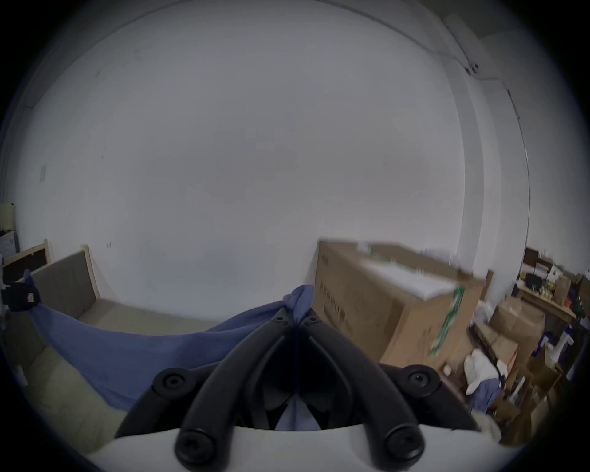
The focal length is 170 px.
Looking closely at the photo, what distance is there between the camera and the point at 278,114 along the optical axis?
713 millimetres

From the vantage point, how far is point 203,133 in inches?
26.38

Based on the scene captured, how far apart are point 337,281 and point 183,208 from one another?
76.5 centimetres

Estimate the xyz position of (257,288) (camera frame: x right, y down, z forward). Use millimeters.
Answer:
(-192, 264, 857)

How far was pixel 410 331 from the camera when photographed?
0.299 metres

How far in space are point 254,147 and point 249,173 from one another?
0.129 metres

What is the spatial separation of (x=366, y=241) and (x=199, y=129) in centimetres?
104.3

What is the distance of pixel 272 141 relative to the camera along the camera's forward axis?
737 mm

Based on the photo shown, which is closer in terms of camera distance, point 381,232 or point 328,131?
point 328,131

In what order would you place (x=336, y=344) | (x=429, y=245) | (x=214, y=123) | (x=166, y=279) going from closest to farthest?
(x=336, y=344), (x=214, y=123), (x=166, y=279), (x=429, y=245)

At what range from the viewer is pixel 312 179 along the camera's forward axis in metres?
0.801

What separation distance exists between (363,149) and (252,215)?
0.666 metres

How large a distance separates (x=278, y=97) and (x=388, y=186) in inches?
29.65

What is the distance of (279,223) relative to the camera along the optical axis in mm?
816

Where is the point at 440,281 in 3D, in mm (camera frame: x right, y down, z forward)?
(406, 125, 366)

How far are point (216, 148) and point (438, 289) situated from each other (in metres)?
0.976

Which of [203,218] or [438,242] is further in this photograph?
[438,242]

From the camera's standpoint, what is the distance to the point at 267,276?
853 millimetres

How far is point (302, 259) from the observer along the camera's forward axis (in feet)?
2.847

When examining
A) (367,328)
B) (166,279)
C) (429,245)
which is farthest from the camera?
(429,245)

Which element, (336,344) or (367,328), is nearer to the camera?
(336,344)

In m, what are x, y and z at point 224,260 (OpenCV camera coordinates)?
(-0.343, 0.115, 0.803)

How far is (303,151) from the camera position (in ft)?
2.520
